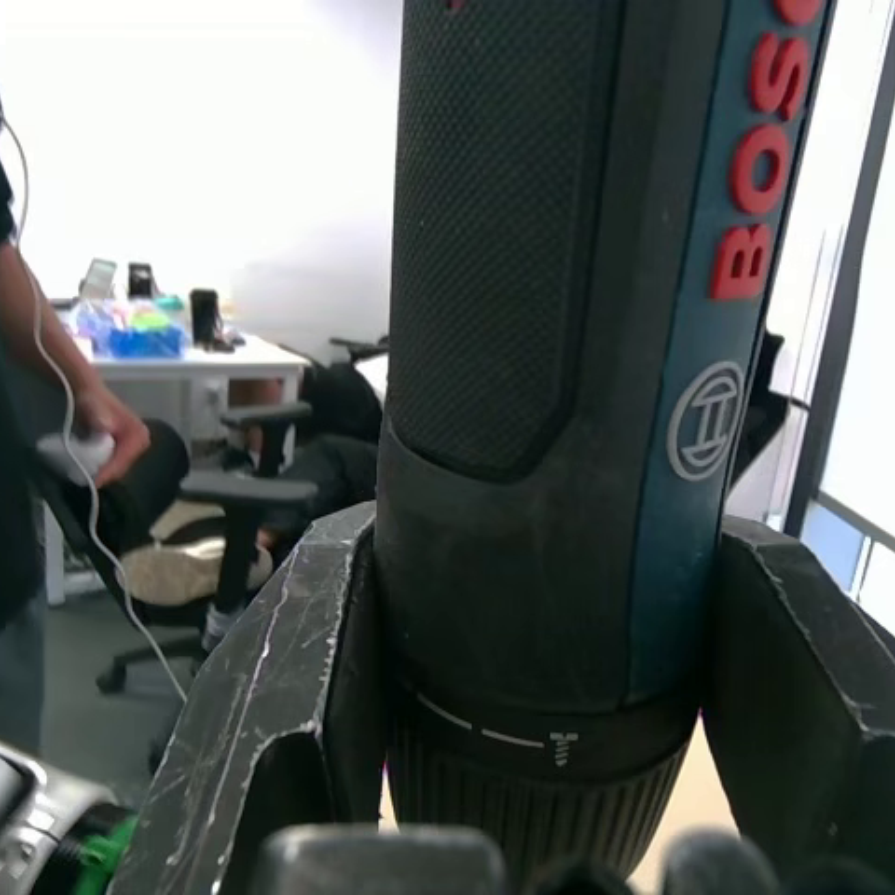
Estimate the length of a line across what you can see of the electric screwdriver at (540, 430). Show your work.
Physical span ≈ 3.3 cm
Edges: (387, 422), (735, 441)
Span in pixels = √((735 - 387)² + (441 - 422)²) = 349 px
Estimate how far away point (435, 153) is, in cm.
6.1
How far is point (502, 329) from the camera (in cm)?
6.1
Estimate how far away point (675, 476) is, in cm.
6.4
